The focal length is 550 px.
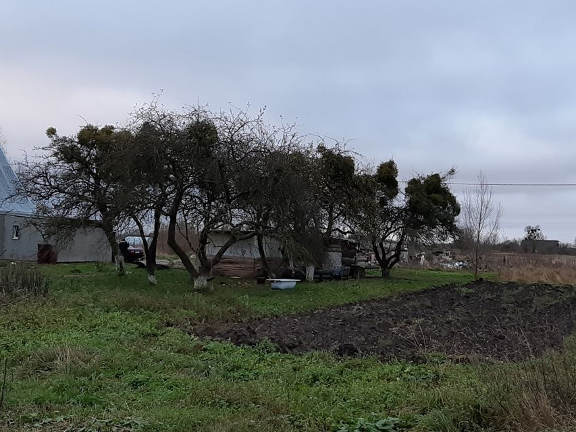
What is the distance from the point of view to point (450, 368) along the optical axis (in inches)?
302

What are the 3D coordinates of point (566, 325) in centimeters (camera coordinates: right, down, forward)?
(693, 273, 1353)

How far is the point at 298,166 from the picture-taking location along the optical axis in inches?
738

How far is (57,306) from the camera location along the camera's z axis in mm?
12776

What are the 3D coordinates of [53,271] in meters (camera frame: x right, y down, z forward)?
(-10.45, 2.48, 24.41)

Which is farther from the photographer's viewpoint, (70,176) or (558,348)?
(70,176)

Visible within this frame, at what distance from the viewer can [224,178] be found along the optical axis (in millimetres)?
17679

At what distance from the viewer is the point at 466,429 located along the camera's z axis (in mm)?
4909

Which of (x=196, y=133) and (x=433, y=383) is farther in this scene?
(x=196, y=133)

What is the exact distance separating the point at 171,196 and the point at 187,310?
235 inches

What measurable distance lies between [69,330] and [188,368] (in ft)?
12.4

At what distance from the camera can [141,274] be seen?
2390cm

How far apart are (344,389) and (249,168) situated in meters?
11.7

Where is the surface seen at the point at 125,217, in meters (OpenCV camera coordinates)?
(-5.48, 0.03, 18.47)

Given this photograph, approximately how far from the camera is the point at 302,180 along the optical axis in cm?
1893

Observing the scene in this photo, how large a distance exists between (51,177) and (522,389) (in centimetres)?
2113

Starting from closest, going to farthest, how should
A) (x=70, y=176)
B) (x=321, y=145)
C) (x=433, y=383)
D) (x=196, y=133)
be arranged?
(x=433, y=383)
(x=196, y=133)
(x=70, y=176)
(x=321, y=145)

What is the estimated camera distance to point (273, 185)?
17.5 metres

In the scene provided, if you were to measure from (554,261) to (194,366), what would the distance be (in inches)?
1474

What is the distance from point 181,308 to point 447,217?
64.0 feet

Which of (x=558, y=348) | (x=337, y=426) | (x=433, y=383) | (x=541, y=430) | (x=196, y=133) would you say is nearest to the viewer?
(x=541, y=430)

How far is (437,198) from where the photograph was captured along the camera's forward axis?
94.7ft

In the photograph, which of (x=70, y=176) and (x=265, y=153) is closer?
(x=265, y=153)
